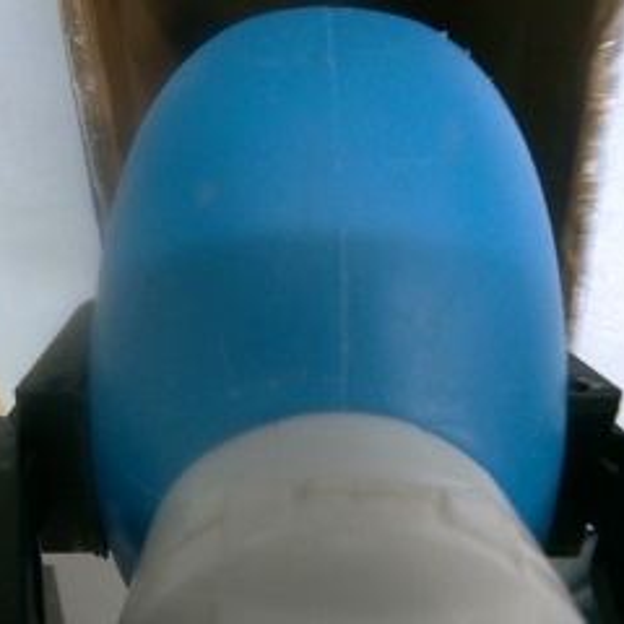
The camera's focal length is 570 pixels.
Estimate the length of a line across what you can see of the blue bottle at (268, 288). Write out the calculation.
Real size ≈ 6.2 cm
Edge pixels: (98, 305), (553, 262)
Size in pixels = √((553 - 98)² + (305 - 262)²) = 457 px
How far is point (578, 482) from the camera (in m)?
0.08
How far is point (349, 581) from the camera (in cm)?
4.7
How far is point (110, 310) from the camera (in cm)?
7.7
